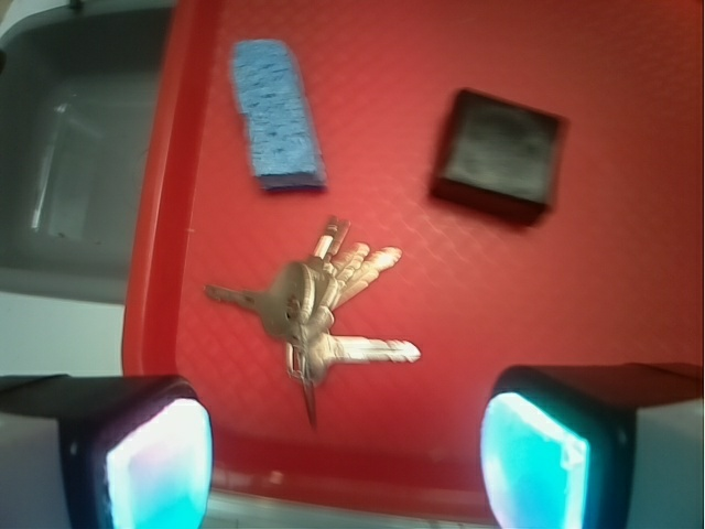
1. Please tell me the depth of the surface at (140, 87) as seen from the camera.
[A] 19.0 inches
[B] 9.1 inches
B
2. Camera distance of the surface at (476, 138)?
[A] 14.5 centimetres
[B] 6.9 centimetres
A
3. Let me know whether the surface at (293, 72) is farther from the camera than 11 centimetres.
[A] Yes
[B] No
A
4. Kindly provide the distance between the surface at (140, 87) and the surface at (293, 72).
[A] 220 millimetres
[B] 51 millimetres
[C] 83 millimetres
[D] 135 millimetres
D
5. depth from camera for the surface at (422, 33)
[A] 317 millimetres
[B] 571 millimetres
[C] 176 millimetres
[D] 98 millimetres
C
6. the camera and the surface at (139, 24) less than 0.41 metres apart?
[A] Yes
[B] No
A
